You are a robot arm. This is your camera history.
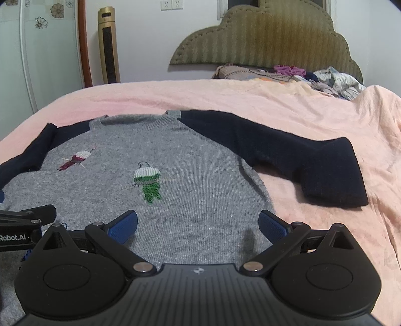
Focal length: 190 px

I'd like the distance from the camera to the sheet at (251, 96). 0.540 metres.
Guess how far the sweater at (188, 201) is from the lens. 0.195 metres.
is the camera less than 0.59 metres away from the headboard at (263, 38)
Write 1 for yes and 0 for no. 0
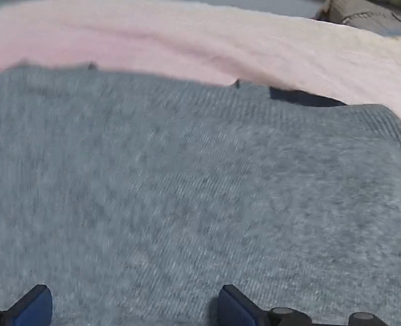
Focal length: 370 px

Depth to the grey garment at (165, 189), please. 0.185 metres.
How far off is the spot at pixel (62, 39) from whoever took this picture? 0.458 metres.
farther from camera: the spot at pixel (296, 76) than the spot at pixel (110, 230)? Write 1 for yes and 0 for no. 1
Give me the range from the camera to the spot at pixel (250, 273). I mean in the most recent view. 0.155 metres.
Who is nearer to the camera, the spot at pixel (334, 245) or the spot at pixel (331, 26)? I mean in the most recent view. The spot at pixel (334, 245).
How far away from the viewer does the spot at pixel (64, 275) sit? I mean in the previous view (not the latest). 0.043 metres.
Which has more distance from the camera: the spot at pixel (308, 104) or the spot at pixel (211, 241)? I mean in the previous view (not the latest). The spot at pixel (308, 104).
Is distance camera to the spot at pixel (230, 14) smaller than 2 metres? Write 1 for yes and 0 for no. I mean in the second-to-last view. 1
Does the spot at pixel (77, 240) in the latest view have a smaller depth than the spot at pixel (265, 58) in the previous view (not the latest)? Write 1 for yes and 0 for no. 1
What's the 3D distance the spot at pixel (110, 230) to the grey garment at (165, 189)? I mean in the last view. 0.035 metres.
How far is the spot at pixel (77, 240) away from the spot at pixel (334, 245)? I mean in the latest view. 0.123 metres.
